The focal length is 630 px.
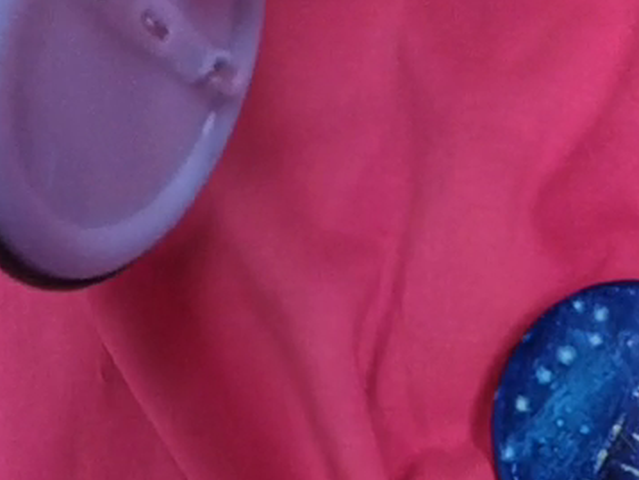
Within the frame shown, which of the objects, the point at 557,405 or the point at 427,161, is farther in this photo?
the point at 427,161

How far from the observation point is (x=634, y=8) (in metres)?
0.10

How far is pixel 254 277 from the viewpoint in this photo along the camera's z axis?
4.26 inches

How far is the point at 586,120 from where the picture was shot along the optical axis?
0.10 meters

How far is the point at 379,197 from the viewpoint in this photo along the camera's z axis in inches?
4.31

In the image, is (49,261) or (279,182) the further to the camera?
(279,182)

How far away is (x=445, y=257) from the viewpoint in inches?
4.03

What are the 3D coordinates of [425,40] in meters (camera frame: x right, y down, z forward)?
(0.020, -0.039, 0.117)

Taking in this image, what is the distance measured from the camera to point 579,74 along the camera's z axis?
10.4 cm

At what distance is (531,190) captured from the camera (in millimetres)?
100

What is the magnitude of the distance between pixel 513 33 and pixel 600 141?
0.094 ft

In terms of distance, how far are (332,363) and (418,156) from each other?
3.9 centimetres

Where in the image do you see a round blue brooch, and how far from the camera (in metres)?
(627,422), 0.081 metres

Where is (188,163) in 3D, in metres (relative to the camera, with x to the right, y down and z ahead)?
(-0.013, -0.007, 0.060)

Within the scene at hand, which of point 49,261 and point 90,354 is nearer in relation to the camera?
point 49,261

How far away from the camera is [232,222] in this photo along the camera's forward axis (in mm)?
112

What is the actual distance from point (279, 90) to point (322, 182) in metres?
0.02

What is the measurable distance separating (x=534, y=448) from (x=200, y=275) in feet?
0.21
